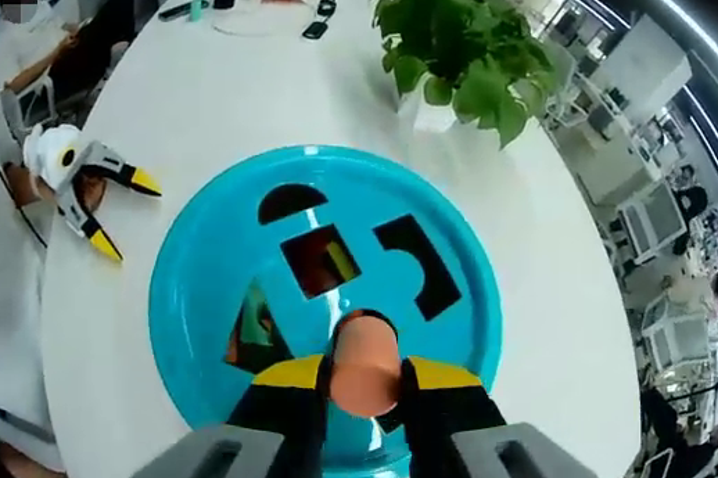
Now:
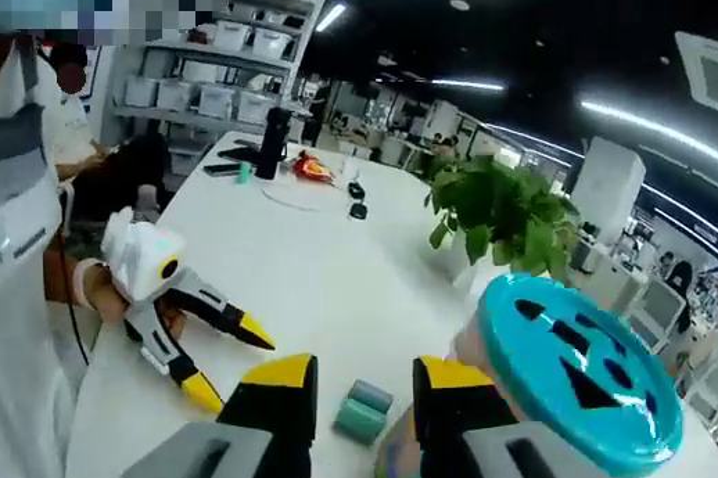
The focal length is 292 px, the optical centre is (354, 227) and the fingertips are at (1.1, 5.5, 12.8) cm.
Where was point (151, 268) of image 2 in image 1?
[53, 163]
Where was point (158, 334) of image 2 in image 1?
[74, 207]
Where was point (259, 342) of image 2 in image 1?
[149, 191]
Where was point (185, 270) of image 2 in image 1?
[90, 146]
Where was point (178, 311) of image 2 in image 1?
[99, 178]
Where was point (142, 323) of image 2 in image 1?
[64, 202]
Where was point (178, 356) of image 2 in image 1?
[86, 220]
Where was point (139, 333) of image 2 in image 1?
[63, 210]
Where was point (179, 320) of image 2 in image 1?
[99, 186]
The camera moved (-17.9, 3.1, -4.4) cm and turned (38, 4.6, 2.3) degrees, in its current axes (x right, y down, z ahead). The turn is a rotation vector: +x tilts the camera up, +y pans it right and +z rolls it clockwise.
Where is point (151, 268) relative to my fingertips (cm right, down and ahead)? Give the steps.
Match in image 1: (53, 163)
Lens distortion: too large to triangulate
Depth by eye: about 20.6 cm
Right of the camera: about -17.6 cm
Down from the camera: about 3.5 cm
From the fingertips = (right, down, depth) - fingertips = (-17.6, 3.5, 20.6) - (1.1, 5.5, 12.8) = (-18.7, -2.0, 7.8) cm
Between the fingers? no
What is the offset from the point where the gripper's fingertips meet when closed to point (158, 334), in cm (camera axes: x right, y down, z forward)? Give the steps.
Match in image 1: (74, 207)
Lens distortion: too large to triangulate
Depth by eye: about 21.1 cm
Right of the camera: about -18.1 cm
Down from the camera: about 9.9 cm
From the fingertips = (right, down, depth) - fingertips = (-18.1, 9.9, 21.1) - (1.1, 5.5, 12.8) = (-19.2, 4.4, 8.3) cm
Between the fingers? no
